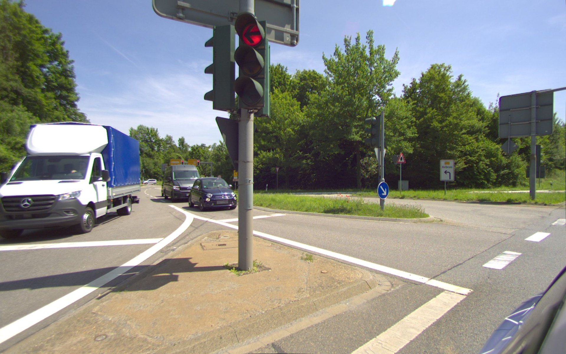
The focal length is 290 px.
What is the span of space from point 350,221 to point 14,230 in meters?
9.20

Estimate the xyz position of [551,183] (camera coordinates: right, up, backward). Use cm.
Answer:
(3361, -121, -3607)

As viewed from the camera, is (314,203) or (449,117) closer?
(314,203)

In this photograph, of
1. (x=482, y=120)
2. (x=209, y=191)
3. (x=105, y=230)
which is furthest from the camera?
(x=482, y=120)

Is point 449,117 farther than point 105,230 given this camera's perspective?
Yes

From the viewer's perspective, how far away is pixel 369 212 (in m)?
10.2

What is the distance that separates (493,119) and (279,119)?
27.6 meters

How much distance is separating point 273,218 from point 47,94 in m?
36.2

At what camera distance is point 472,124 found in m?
34.3

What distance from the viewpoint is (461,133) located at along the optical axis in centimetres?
2856

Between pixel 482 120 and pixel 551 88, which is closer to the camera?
pixel 551 88

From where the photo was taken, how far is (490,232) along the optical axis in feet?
23.8

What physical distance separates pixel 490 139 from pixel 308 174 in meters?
22.7

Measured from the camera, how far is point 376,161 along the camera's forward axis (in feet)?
122

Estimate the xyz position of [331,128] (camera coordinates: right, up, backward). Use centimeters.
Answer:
(547, 461, -3081)

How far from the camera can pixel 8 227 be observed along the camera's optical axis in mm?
6908

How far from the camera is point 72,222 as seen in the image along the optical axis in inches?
289

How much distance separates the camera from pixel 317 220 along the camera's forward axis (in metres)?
9.46

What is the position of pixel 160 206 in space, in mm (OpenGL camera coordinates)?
(-6393, -1704, -15781)

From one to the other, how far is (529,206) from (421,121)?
2334 cm

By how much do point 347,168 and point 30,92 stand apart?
37033 millimetres

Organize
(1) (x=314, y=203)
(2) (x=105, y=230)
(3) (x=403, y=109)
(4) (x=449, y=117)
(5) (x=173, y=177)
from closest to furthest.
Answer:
1. (2) (x=105, y=230)
2. (1) (x=314, y=203)
3. (5) (x=173, y=177)
4. (3) (x=403, y=109)
5. (4) (x=449, y=117)

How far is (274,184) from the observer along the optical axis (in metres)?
45.5
